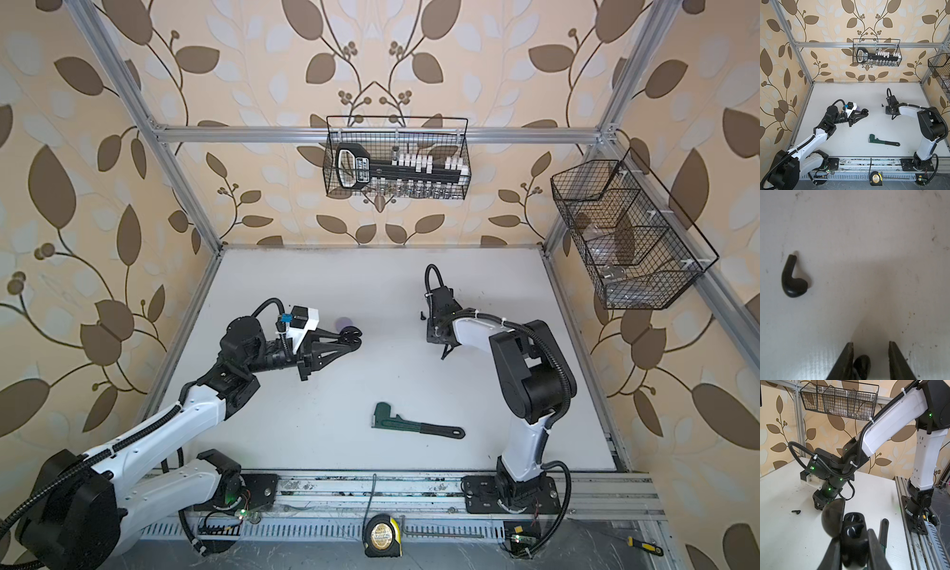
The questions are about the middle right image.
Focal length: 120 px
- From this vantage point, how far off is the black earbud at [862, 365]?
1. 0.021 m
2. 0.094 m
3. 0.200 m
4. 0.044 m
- 2
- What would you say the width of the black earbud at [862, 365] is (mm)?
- 12 mm.
